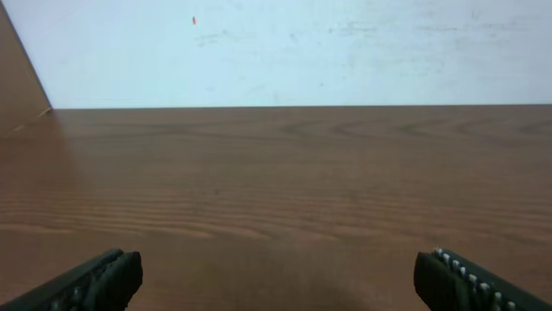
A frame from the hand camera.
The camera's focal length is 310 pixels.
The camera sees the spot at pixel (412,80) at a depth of 57.3 centimetres.
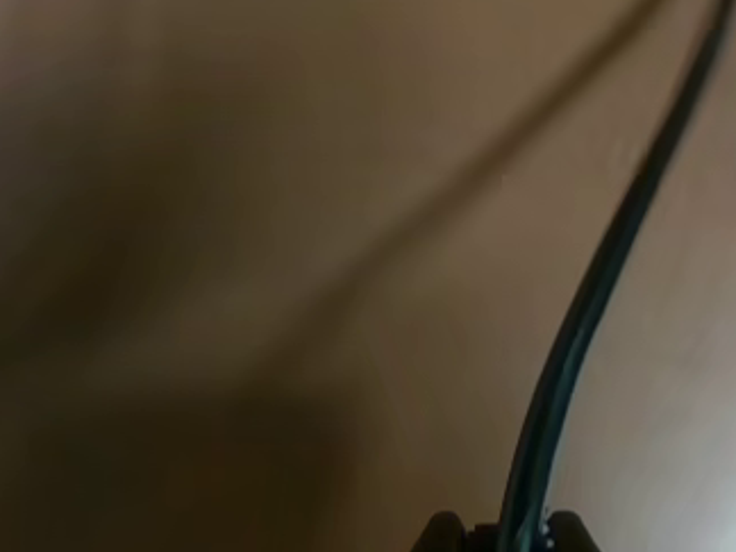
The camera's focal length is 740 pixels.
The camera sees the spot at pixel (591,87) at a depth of 15.0 centimetres.
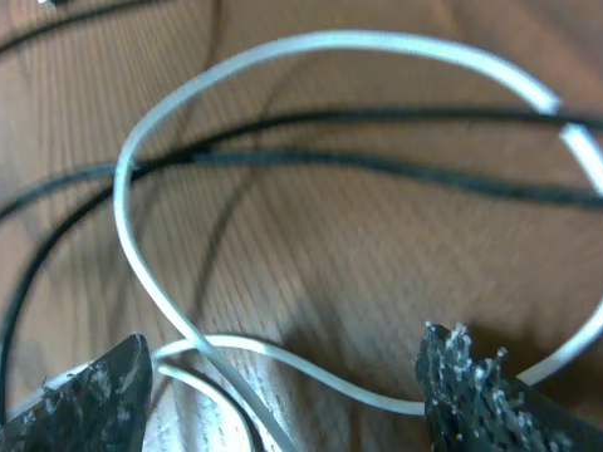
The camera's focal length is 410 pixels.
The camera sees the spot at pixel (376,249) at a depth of 12.3 centimetres.
